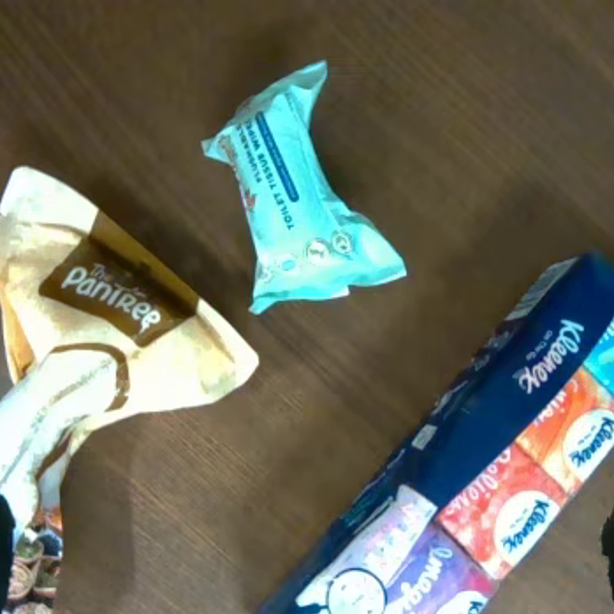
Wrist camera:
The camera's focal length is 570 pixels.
(1) Sorting the long tissue multipack and the small teal wipes packet near (324,254) by pixel row counted from the top, smallest first, which ends up first in the list: the long tissue multipack or the small teal wipes packet near (324,254)?
A: the small teal wipes packet
B: the long tissue multipack
Solution: A
(2) If we want the long tissue multipack and the small teal wipes packet near (324,254) less likely to touch, which way should the small teal wipes packet near (324,254) be nudged sideways in the picture, right or left?
A: right
B: left
Solution: B
(3) Scanning the photo from its right edge to its left, does the centre come after or before the beige snack bag near (125,350)?
A: after
B: before
Solution: B
(4) If the long tissue multipack tows the small teal wipes packet near (324,254) behind it, which way is the pair heading in the image, right or left?
A: right
B: left
Solution: A
